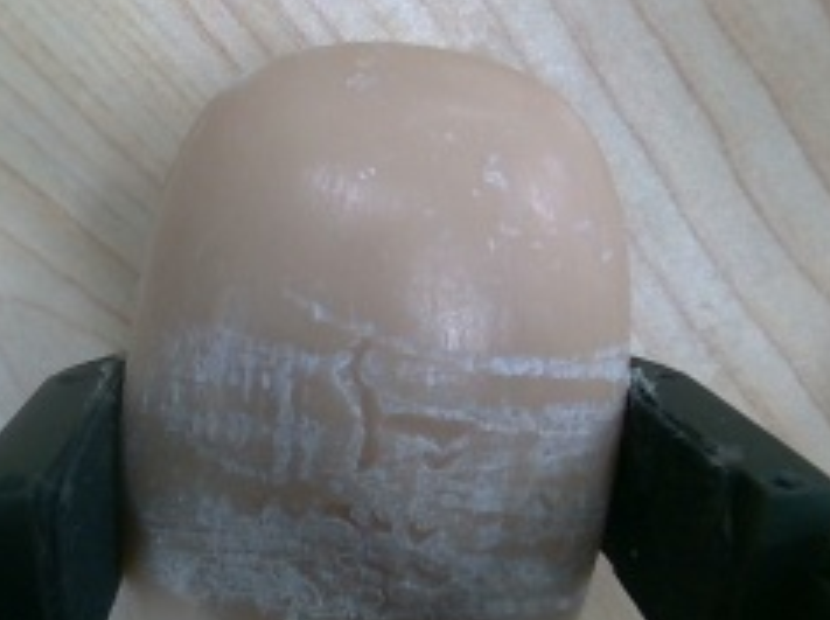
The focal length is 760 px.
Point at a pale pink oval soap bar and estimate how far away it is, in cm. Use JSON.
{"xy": [376, 355], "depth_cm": 7.1}
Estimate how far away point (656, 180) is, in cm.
10.8
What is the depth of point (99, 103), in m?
0.100
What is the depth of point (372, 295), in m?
0.070
